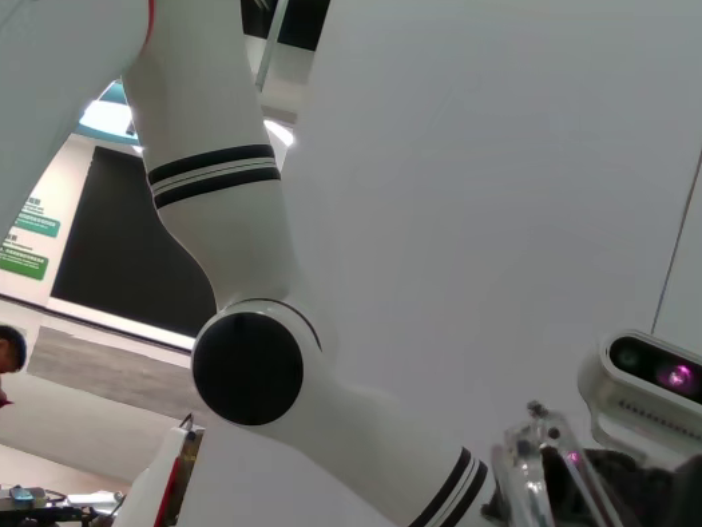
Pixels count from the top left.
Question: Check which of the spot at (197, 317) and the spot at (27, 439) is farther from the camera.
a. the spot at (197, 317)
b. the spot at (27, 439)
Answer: a. the spot at (197, 317)

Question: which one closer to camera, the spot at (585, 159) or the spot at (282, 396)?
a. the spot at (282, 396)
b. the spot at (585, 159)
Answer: a. the spot at (282, 396)

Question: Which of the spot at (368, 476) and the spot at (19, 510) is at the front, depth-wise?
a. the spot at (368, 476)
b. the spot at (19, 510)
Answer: a. the spot at (368, 476)

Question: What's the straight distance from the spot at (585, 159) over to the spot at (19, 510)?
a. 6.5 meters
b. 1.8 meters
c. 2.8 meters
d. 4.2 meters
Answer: b. 1.8 meters

